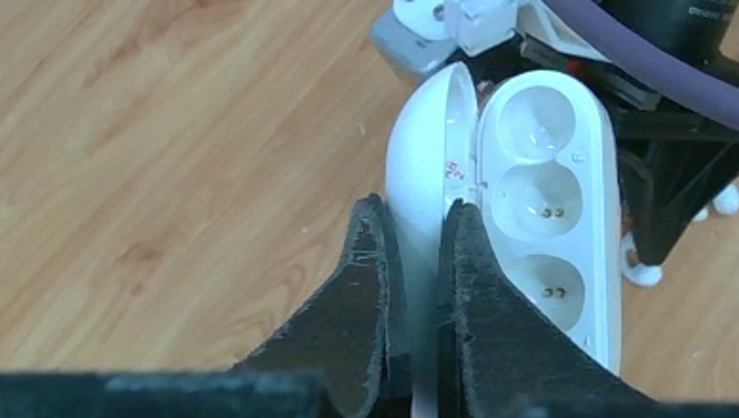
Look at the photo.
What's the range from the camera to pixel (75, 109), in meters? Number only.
0.521

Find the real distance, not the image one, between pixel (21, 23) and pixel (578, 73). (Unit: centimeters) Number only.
41.1

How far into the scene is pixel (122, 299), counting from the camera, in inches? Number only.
19.0

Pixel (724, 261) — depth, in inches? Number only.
15.5

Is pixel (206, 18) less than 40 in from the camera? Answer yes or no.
Yes.

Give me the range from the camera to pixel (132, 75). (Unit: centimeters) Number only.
51.5

